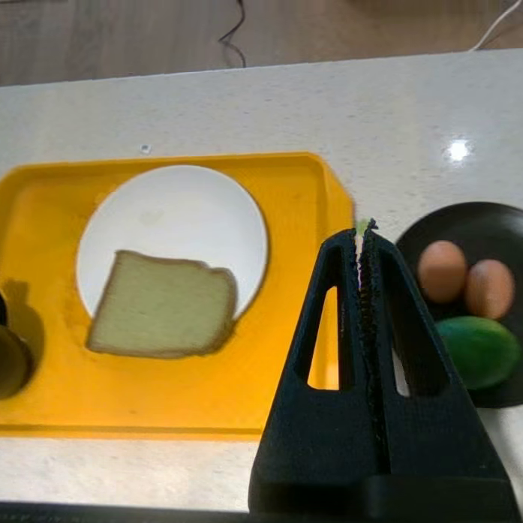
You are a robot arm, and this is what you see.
If the camera were level and pointing due south, would the crust be toward the east or west?
[A] east
[B] west
A
Does the crust lie within pixel columns width / 2 to width?
[A] yes
[B] no
B
